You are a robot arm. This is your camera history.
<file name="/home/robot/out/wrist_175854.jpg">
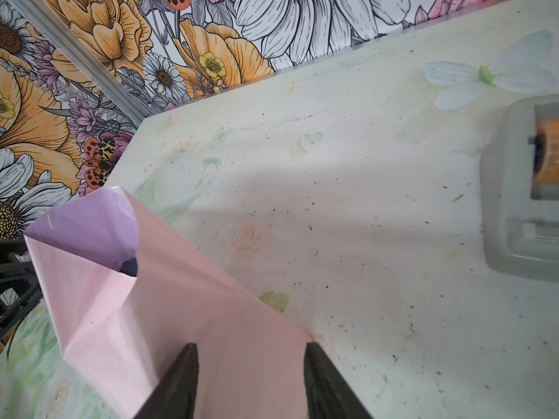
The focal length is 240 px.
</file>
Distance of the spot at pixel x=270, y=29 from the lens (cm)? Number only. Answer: 45.0
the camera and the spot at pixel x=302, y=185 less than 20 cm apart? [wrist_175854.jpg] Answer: no
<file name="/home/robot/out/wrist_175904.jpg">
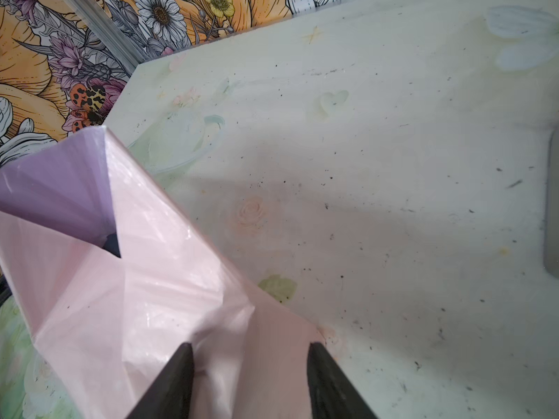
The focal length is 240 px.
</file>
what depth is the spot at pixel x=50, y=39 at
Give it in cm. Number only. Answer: 50.3
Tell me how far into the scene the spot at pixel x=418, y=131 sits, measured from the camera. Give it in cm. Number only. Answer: 24.4
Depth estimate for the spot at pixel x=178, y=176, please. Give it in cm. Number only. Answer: 35.5
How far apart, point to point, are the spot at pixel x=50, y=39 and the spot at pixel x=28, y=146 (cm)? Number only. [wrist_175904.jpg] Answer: 23.7
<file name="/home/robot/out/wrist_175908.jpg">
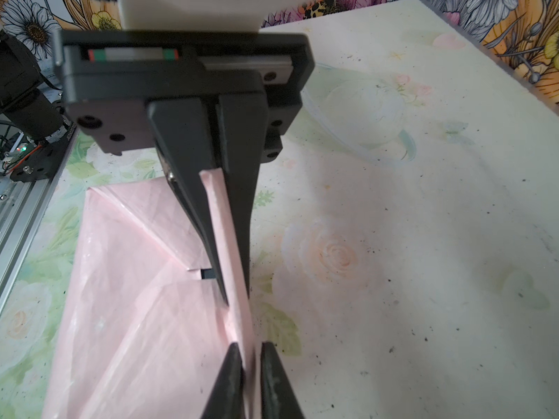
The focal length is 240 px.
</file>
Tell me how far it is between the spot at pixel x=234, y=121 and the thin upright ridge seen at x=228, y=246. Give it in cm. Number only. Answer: 4.5
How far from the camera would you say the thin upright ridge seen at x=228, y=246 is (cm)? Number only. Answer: 8.6
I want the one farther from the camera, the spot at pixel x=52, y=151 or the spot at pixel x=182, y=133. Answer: spot at pixel x=52, y=151
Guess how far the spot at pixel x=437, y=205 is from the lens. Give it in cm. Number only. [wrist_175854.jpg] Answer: 23.8
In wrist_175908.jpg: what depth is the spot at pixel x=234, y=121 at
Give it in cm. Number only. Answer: 9.1
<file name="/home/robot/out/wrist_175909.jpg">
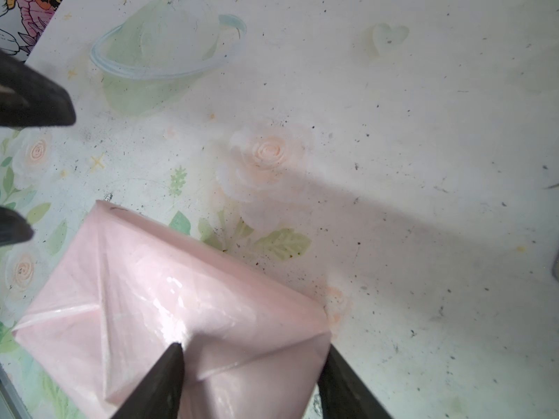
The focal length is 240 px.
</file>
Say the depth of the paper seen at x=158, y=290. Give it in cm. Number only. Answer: 9.7
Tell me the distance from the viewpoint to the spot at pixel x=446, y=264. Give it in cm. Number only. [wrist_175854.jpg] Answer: 21.2
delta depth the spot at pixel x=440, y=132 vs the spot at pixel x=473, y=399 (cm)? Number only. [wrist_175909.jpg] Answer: 5.1
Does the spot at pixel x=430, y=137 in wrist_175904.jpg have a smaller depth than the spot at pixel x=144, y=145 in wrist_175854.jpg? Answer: yes
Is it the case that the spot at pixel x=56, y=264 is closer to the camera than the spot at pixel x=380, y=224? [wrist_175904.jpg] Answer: yes
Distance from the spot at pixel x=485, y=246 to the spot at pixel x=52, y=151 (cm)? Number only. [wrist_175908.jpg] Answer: 59.8
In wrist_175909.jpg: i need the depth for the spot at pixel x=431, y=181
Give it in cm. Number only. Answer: 21.6
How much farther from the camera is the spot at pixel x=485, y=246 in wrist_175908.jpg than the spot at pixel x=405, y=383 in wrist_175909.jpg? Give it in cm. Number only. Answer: 7.9
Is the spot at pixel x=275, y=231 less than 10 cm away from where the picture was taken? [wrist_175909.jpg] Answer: no
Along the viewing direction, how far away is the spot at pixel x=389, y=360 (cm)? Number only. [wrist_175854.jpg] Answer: 19.2
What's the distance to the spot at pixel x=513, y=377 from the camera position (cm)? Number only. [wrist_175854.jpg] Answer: 16.6
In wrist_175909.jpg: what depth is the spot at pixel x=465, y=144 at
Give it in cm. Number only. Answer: 21.9
